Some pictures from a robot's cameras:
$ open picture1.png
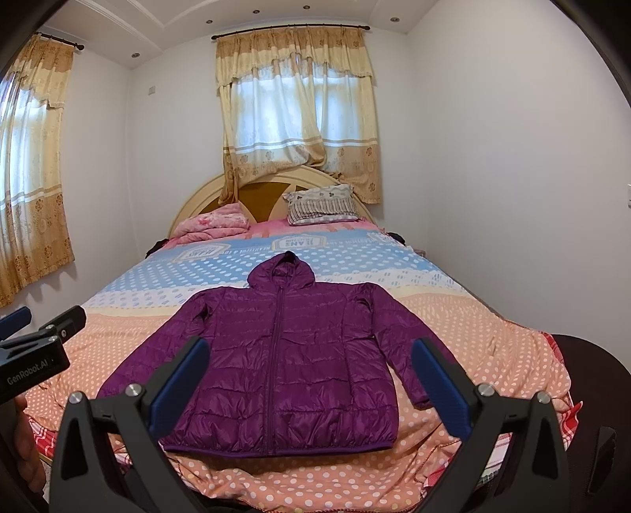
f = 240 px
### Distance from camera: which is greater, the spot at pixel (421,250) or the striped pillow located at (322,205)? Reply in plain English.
When the spot at pixel (421,250) and the striped pillow located at (322,205) are compared by camera distance, the farther is the spot at pixel (421,250).

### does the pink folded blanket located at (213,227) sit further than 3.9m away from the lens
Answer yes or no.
No

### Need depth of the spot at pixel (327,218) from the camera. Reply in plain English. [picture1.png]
The distance between the lens and the spot at pixel (327,218) is 1.82m.

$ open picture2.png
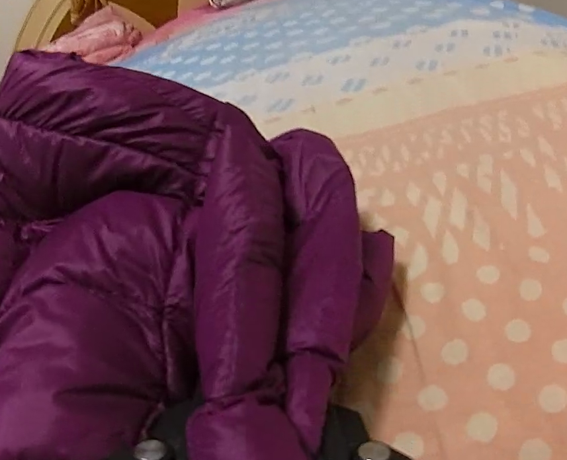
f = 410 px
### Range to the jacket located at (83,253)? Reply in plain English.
The camera sees the jacket located at (83,253) at a depth of 0.11m.

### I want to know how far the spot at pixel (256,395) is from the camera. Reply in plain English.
Relative to the camera, the spot at pixel (256,395) sits at a depth of 0.08m.

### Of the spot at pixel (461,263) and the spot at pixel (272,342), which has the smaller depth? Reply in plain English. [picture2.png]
The spot at pixel (461,263) and the spot at pixel (272,342) differ in depth, and the closer of them is the spot at pixel (272,342).

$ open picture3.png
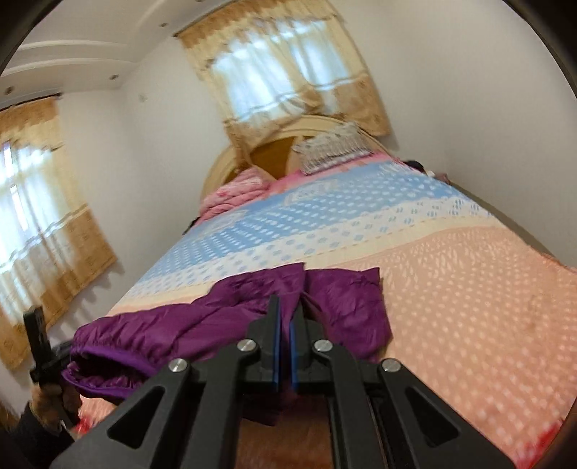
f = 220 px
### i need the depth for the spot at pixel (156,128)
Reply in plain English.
The spot at pixel (156,128) is at a depth of 1.90m.

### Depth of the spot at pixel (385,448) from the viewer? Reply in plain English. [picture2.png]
The image puts the spot at pixel (385,448) at a depth of 0.07m.

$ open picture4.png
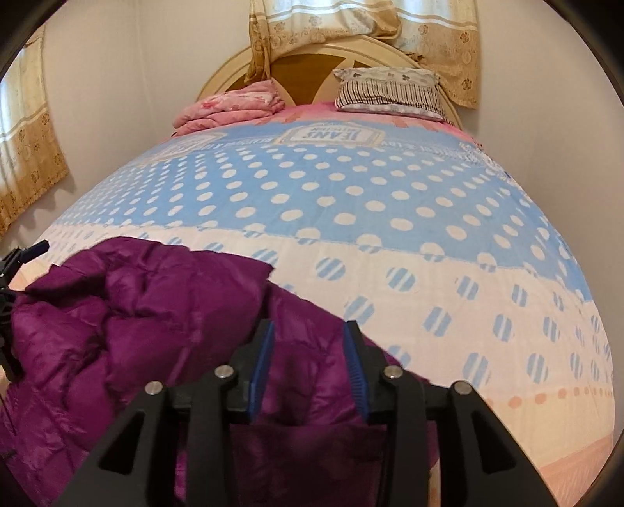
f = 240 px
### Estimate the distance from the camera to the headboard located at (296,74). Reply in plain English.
From the lens, the headboard located at (296,74) is about 1.11m away.

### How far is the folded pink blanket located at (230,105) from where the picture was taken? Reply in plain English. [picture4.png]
Along the camera's viewing axis, the folded pink blanket located at (230,105) is 0.95m out.

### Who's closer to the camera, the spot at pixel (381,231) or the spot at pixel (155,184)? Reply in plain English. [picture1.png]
The nearer to the camera, of the spot at pixel (381,231) and the spot at pixel (155,184), is the spot at pixel (381,231).

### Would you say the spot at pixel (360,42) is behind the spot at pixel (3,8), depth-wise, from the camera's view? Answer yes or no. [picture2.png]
No

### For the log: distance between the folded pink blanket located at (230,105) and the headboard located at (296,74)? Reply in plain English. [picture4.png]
The Euclidean distance from the folded pink blanket located at (230,105) to the headboard located at (296,74) measures 0.51m.

